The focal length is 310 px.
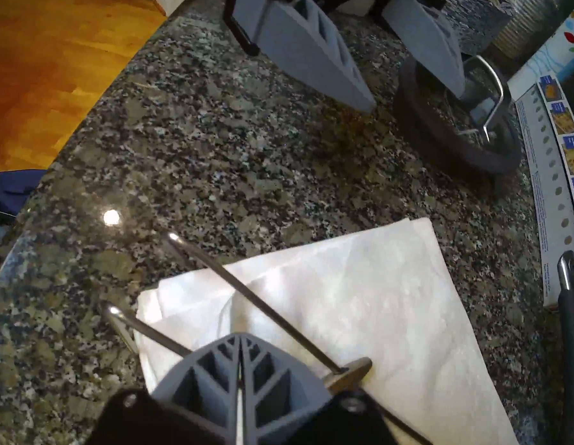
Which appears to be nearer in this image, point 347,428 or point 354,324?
point 347,428

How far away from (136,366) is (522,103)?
551 mm

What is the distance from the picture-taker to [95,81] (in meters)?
1.33

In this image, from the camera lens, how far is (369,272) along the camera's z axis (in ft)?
0.55

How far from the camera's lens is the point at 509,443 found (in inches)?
5.95

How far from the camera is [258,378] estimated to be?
3.53 inches

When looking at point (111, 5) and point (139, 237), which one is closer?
point (139, 237)

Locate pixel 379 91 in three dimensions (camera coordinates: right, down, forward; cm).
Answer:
(9.7, -13.5, 33.2)

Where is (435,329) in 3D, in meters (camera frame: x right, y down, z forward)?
(0.082, 0.057, 0.168)

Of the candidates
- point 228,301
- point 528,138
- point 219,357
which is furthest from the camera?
point 528,138

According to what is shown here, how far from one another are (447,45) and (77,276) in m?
0.26

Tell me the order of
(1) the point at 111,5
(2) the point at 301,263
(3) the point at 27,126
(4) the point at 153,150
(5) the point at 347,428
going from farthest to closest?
1. (1) the point at 111,5
2. (3) the point at 27,126
3. (4) the point at 153,150
4. (2) the point at 301,263
5. (5) the point at 347,428

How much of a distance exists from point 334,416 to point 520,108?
0.52 meters

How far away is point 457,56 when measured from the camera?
0.600 feet

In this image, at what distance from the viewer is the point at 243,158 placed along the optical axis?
23.7cm

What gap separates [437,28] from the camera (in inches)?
7.14

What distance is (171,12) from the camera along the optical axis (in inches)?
63.22

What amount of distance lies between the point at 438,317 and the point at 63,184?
242 mm

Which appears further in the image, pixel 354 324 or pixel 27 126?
pixel 27 126

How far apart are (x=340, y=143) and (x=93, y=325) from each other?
23.4 cm

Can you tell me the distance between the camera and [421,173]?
0.29 metres

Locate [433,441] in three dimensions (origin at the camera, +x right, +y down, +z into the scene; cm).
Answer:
(7.7, 10.8, 14.3)

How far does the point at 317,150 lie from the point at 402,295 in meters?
0.14
